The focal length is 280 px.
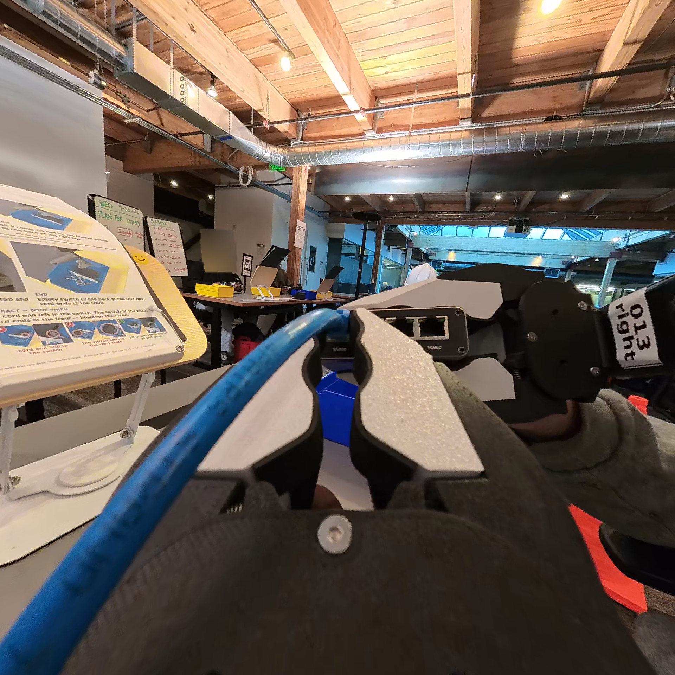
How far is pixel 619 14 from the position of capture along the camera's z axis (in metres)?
2.394

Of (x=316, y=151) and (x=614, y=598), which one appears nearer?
(x=614, y=598)

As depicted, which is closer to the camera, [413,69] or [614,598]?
[614,598]

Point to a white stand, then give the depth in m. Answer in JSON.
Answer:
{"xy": [84, 372], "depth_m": 0.318}

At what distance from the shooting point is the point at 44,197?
50.6 cm

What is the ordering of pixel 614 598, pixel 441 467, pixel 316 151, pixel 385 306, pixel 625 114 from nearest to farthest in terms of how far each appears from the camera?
pixel 441 467 < pixel 385 306 < pixel 614 598 < pixel 625 114 < pixel 316 151

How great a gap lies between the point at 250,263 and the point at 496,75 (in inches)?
145.13

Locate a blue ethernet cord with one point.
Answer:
(204, 420)

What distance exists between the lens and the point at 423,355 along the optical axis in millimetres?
98

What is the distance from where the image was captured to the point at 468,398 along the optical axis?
81 millimetres

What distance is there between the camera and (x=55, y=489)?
35.6 cm

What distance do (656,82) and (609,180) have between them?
850 mm

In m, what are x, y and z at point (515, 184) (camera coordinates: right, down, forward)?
(2.298, -1.972, 3.647)

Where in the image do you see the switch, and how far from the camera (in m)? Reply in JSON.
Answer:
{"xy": [431, 330], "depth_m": 0.155}

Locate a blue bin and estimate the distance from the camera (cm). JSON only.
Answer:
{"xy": [336, 402], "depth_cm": 51.4}

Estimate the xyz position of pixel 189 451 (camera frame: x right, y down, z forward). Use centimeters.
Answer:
(-3.4, 2.6, 6.5)

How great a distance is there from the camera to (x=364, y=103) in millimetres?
3530

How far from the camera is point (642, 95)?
2.945 metres

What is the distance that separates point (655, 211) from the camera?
4997mm

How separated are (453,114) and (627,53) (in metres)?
1.616

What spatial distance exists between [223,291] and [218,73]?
2512 millimetres
